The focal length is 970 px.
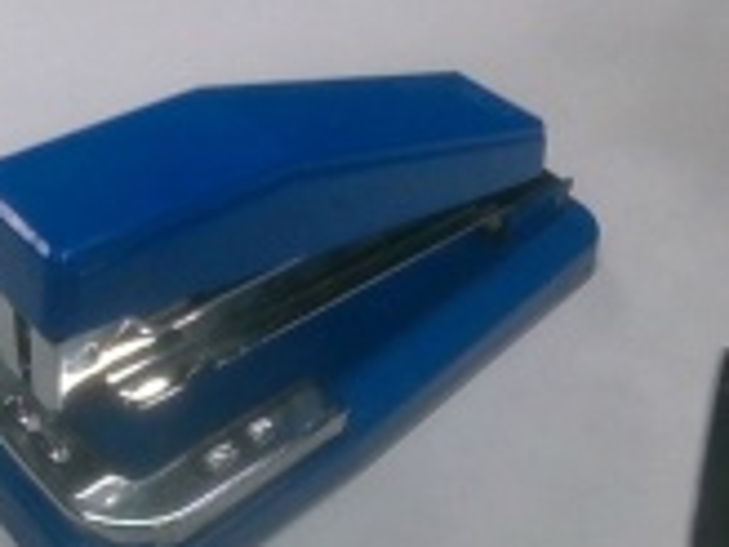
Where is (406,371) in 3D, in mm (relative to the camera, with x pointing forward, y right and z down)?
(172, 7, 17)

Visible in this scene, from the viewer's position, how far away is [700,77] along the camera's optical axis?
0.931ft

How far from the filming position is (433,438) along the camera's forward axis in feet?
0.571

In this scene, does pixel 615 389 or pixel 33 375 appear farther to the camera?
pixel 615 389

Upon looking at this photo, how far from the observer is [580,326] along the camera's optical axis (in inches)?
7.96

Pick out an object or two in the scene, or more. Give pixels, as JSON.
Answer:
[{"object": "stapler", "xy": [273, 286]}]

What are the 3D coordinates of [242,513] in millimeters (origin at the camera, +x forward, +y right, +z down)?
(145, -19, 37)

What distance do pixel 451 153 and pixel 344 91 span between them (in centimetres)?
2.1

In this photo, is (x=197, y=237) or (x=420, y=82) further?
(x=420, y=82)

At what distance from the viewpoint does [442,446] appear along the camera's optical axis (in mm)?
173

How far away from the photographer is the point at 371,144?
0.152 meters

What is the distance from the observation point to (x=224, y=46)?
0.258 meters

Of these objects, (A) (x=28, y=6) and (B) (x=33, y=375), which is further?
(A) (x=28, y=6)

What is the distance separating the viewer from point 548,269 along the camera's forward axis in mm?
199

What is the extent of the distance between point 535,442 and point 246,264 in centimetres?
7.0

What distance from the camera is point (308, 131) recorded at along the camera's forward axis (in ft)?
0.479

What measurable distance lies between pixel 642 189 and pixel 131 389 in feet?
0.483

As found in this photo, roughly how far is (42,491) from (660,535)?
0.335 ft
